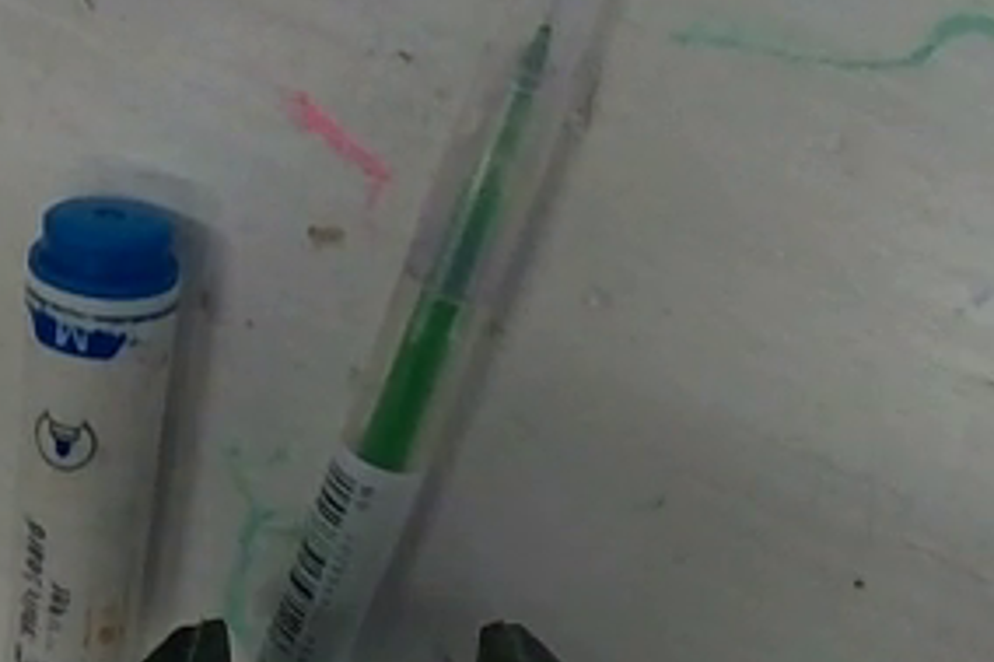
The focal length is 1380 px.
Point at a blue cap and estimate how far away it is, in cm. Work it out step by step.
Position in the image: (106, 246)
Opposite edges: (33, 248), (176, 248)
Size in the image = 176 - 33 = 143 px
Real size ≈ 1.4 cm
Distance from the camera = focal length * real size / size in the image = 1380 * 1.4 / 143 = 13.5 cm
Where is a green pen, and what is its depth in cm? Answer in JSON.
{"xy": [526, 106], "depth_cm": 13.1}
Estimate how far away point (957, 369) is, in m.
0.133
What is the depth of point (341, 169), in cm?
13.7
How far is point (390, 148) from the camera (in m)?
0.135
